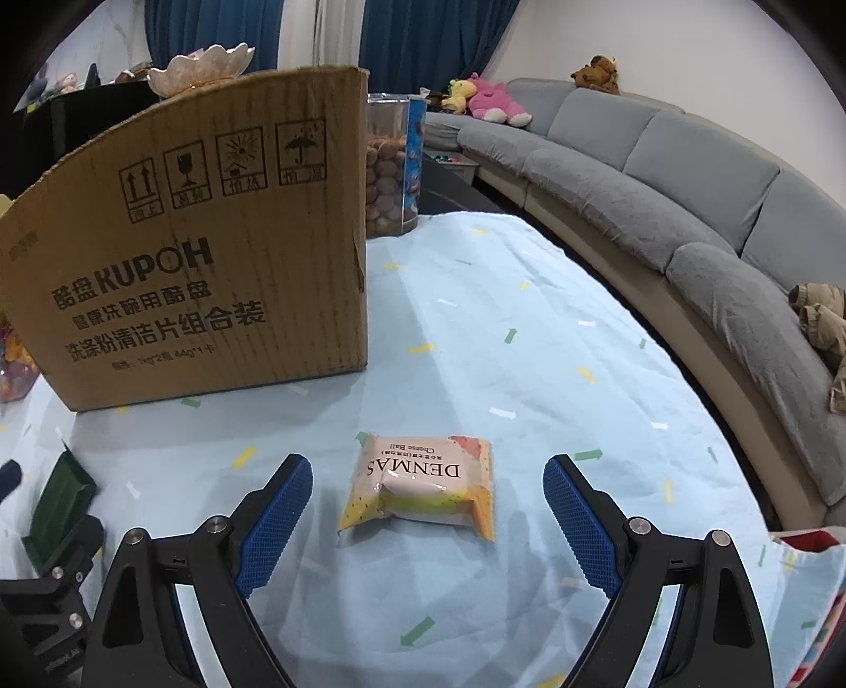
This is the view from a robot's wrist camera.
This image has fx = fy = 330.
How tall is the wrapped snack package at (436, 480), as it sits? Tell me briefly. It's 0.028 meters tall.
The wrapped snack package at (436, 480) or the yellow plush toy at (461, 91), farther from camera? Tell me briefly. The yellow plush toy is further.
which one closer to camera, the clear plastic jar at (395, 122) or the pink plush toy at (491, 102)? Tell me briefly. That's the clear plastic jar.
